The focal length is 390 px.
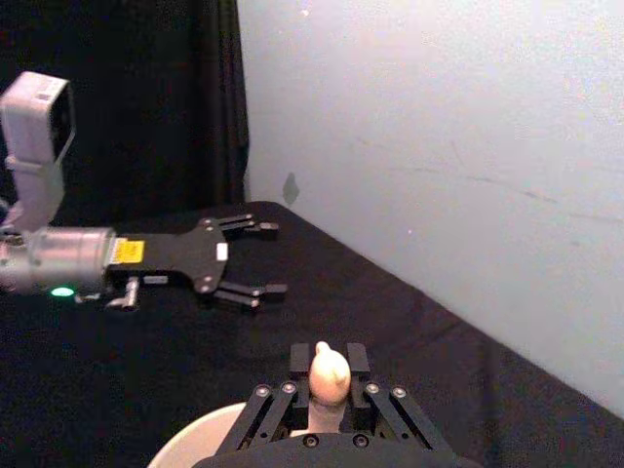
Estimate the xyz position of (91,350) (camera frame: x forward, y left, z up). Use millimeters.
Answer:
(405, 232, -124)

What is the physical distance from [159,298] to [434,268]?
1.203 feet

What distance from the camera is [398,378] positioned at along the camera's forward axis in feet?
1.257

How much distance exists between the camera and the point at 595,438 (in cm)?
32.6

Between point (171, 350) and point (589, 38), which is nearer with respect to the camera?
point (589, 38)

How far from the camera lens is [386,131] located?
538mm

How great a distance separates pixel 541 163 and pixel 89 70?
0.818 m

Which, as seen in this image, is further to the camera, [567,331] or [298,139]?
[298,139]

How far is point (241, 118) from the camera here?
35.76 inches

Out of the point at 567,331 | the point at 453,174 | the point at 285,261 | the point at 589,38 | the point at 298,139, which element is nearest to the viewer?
the point at 589,38

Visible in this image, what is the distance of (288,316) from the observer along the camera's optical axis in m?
0.476

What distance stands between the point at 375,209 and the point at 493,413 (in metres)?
0.325

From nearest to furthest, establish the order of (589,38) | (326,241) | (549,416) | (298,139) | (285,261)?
(589,38) < (549,416) < (285,261) < (326,241) < (298,139)

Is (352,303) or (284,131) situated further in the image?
(284,131)

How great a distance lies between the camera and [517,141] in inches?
15.27

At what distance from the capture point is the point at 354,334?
44.4cm

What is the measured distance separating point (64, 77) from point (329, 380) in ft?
2.812

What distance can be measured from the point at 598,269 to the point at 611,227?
0.135ft

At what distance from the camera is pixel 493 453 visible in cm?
31.1

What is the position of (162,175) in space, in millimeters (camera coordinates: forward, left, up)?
(913, 351, 142)

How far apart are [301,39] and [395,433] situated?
0.681 metres

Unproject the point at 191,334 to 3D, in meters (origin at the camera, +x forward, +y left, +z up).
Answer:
(0.438, 0.135, -0.115)

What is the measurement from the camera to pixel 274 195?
0.879 meters
